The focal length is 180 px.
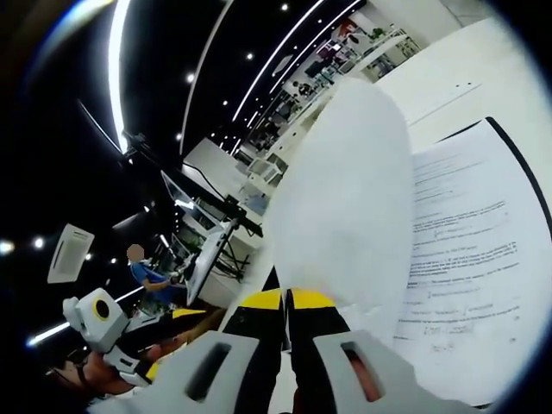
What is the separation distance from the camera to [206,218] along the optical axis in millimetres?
491

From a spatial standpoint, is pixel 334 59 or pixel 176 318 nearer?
pixel 176 318

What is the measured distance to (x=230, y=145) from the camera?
521.2 centimetres

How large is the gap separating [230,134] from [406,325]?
586.2 centimetres

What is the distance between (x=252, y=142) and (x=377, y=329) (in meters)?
5.41

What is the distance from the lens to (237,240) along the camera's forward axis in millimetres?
1989

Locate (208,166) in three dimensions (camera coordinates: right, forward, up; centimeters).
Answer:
(-188.5, 424.1, 114.0)

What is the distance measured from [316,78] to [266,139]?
2430mm

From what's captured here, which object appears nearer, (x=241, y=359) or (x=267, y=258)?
(x=241, y=359)

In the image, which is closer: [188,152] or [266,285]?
[266,285]

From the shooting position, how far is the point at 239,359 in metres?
0.04

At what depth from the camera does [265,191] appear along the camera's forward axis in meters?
3.65

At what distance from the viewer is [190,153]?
13.816ft

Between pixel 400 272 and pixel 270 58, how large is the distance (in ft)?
17.71

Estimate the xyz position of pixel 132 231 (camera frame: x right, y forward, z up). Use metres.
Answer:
(-1.351, 1.218, -0.183)

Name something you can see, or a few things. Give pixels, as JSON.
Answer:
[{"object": "printed page", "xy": [470, 249]}]

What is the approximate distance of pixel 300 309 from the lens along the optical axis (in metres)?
0.08

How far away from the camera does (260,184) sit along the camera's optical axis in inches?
140.41
